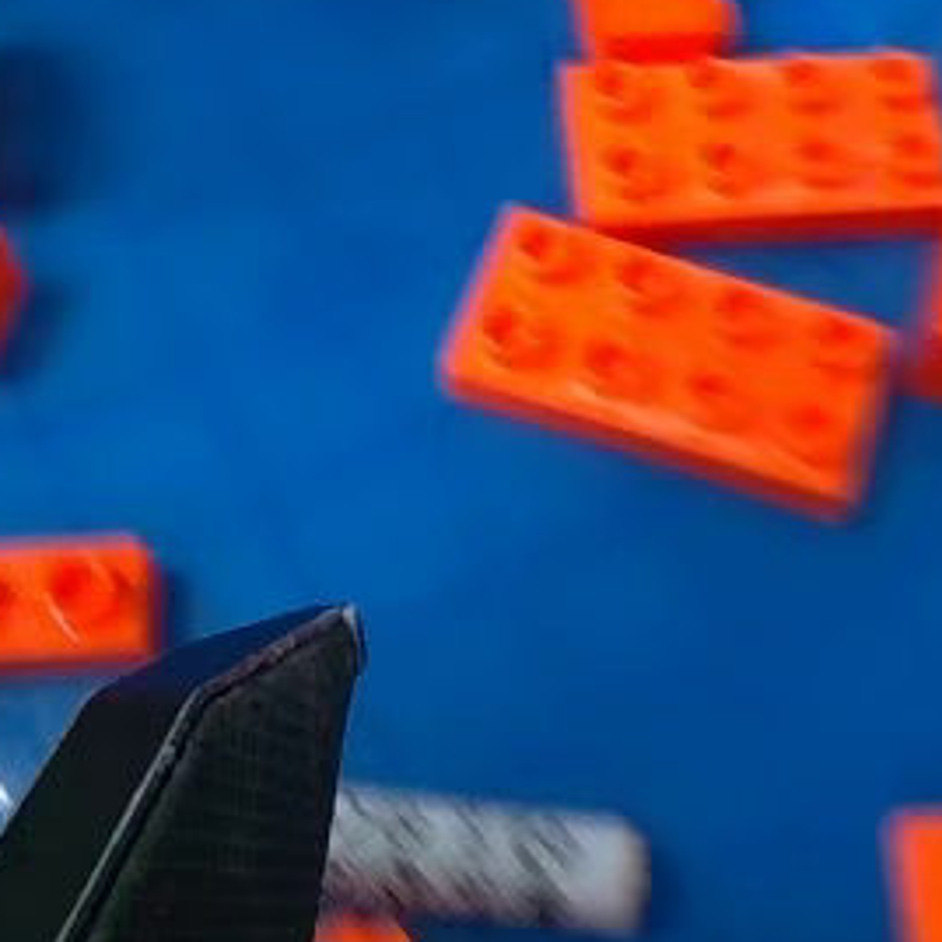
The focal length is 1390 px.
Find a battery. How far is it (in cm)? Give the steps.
Location: (474, 859)
Opposite edges: (482, 920), (496, 802)
Size in pixels = √((496 - 482)² + (920 - 802)²) = 119 px
Real size ≈ 1.4 cm
Depth = focal length · real size / size in pixels = 1390 · 1.4 / 119 = 16.4 cm
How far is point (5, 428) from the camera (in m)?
0.193
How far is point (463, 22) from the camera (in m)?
0.235
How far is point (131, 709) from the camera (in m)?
0.076
